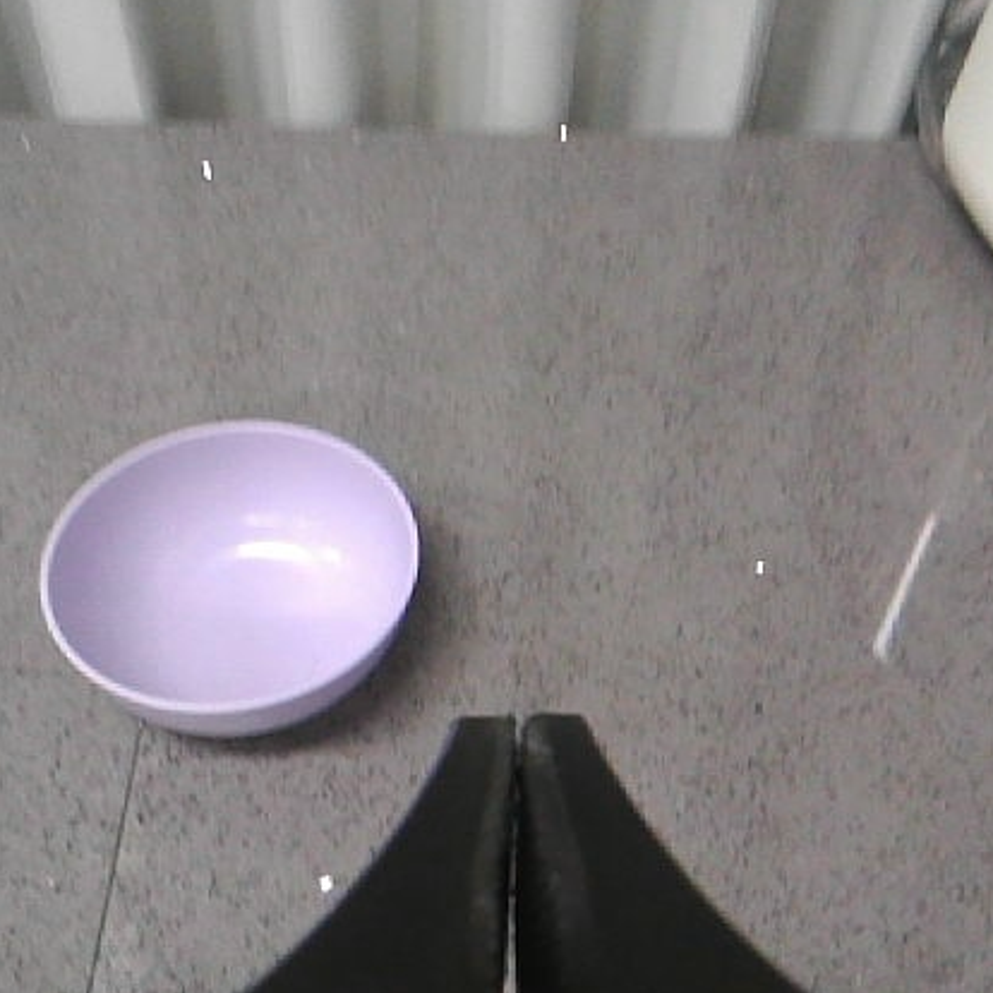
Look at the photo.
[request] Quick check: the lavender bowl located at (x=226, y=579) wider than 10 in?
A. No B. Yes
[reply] A
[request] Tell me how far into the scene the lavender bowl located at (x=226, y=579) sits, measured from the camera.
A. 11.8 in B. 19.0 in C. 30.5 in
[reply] B
